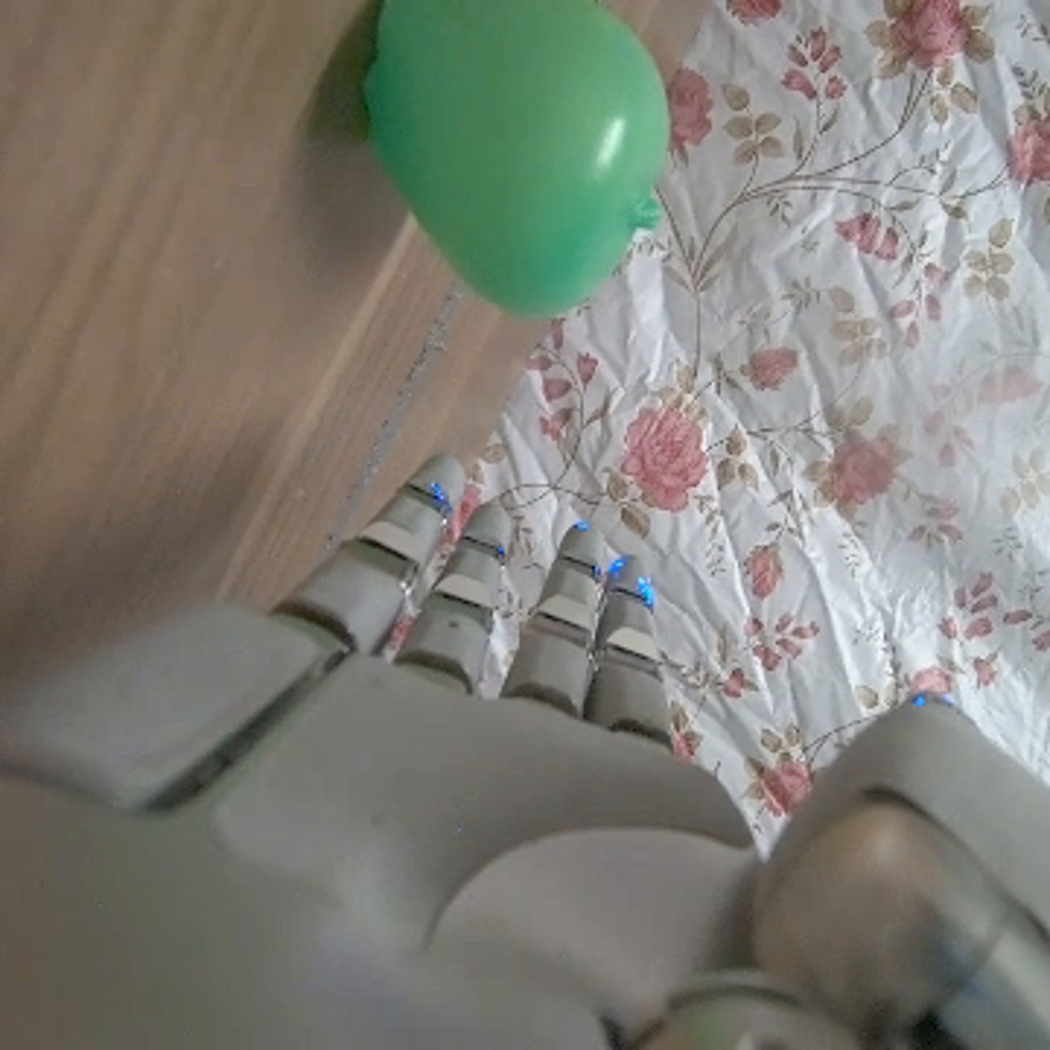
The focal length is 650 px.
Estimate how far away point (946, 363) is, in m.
0.568
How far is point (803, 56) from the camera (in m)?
0.543
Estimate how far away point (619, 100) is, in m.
0.154
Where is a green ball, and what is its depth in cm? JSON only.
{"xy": [517, 100], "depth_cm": 14.8}
